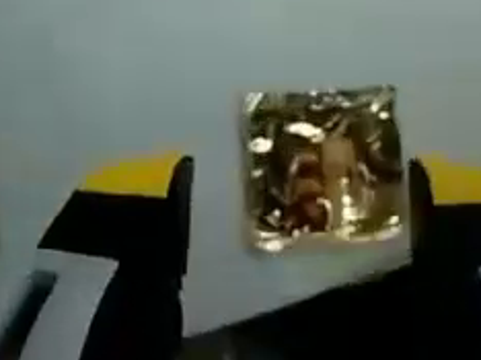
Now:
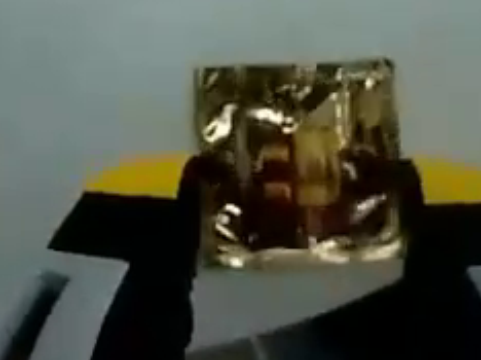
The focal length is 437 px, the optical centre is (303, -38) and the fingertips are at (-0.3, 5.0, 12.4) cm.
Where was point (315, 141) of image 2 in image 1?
[338, 149]
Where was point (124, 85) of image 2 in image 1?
[162, 101]
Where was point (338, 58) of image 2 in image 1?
[351, 86]
